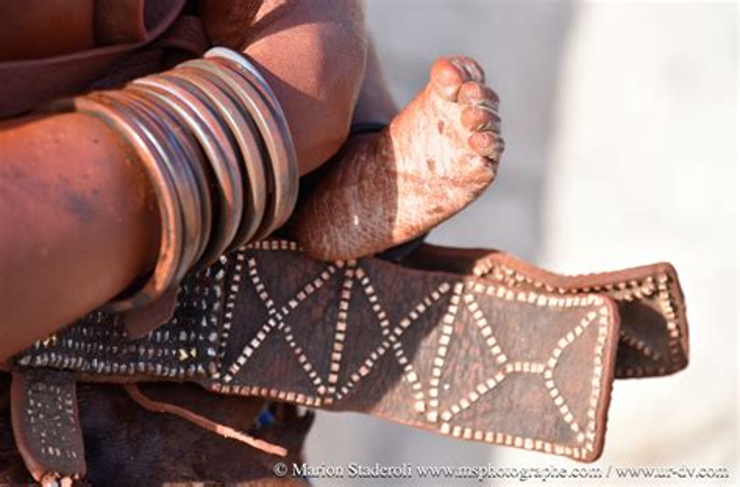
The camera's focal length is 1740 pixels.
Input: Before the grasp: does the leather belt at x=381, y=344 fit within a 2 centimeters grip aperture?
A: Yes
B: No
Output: B
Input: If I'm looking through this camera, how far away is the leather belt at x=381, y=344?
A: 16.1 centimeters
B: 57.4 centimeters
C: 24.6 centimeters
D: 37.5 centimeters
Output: B
